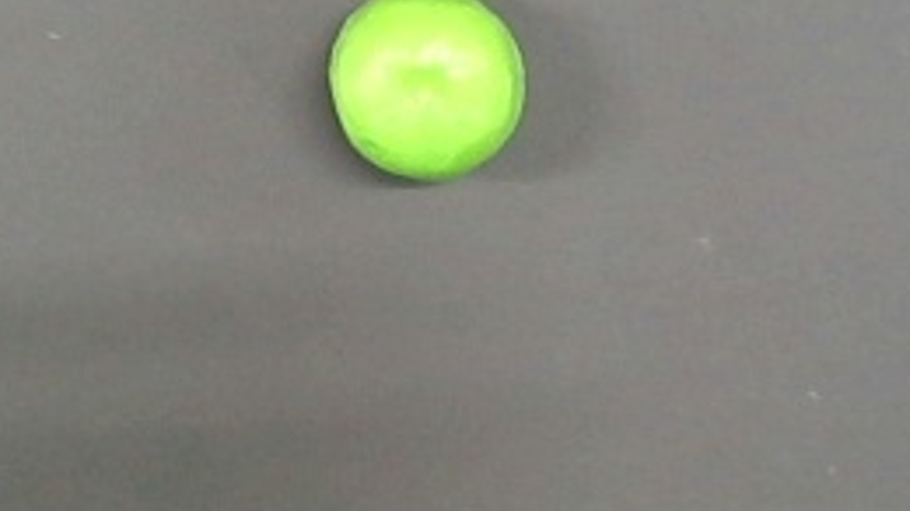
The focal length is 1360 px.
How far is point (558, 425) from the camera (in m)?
0.612
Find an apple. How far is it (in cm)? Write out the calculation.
Position in the image: (428, 85)
Endpoints: (327, 84), (526, 84)
Size in pixels = 526 − 327 = 199 px
Real size ≈ 7.8 cm
Distance from the camera = focal length × real size / size in pixels = 1360 × 7.8 / 199 = 53.3 cm
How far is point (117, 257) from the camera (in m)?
0.598
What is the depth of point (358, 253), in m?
0.596
